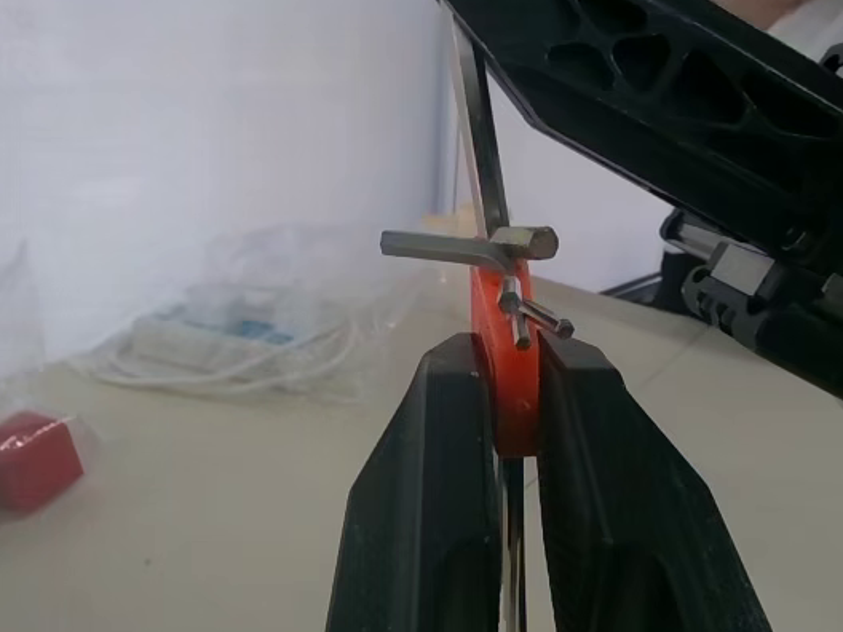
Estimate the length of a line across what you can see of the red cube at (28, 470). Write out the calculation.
Physical size ≈ 5.5 cm
Opposite edges: (4, 422), (45, 503)
Size in the image = √((45 − 4)² + (503 − 422)²) = 91 px
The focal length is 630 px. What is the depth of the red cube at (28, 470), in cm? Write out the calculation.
Distance = focal length × physical size ÷ size in the image = 630 × 5.5 ÷ 91 = 38.1 cm
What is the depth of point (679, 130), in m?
0.084
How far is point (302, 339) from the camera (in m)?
0.530
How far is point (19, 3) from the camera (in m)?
0.558
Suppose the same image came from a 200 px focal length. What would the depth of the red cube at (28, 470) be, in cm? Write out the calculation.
Distance = focal length × physical size ÷ size in the image = 200 × 5.5 ÷ 91 = 12.1 cm
